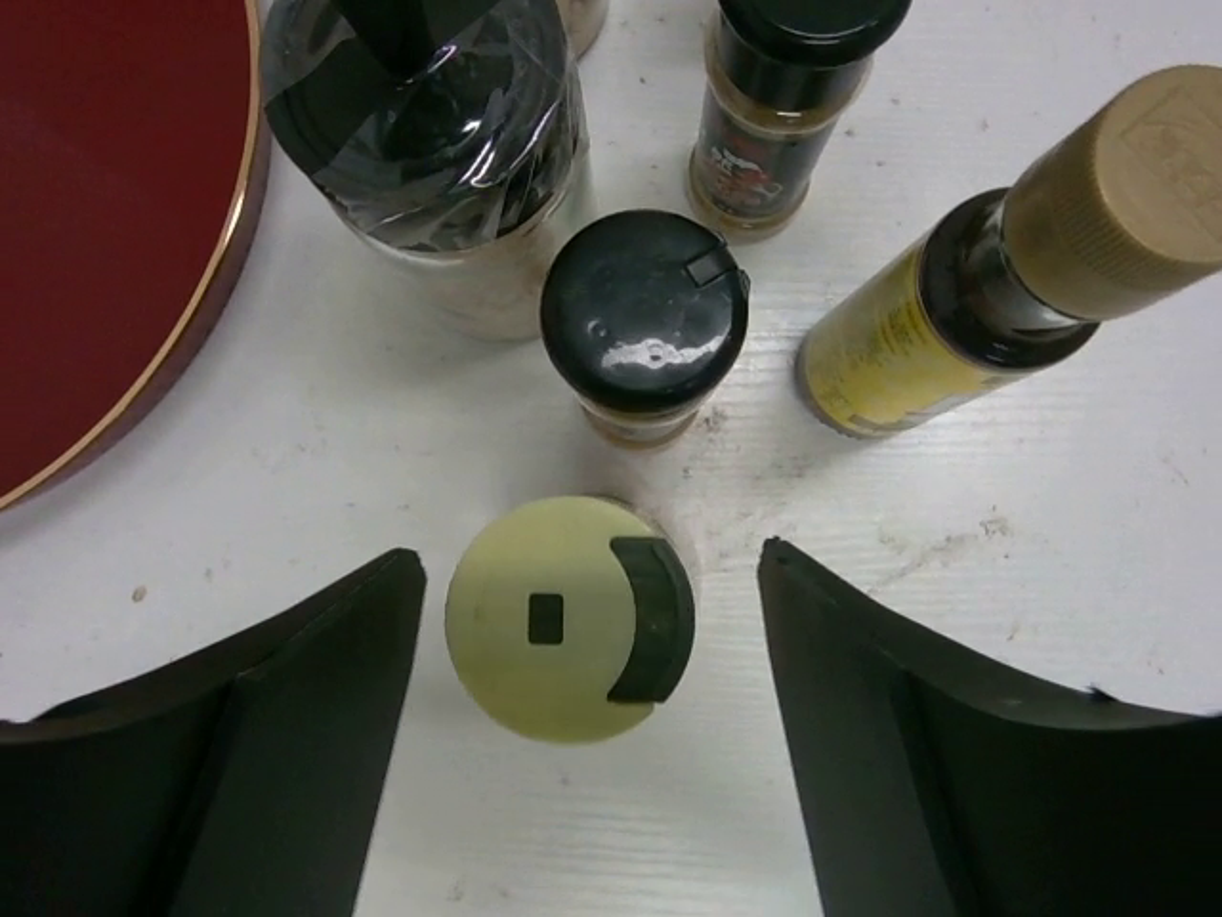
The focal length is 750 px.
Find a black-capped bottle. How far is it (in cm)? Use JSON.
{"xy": [644, 327], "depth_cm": 14.5}
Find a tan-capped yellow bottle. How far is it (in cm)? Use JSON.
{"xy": [955, 316], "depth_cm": 14.2}
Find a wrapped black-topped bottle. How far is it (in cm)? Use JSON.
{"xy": [426, 113], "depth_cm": 14.3}
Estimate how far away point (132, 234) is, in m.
0.25
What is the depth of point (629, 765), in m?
0.24
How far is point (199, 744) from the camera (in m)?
0.07
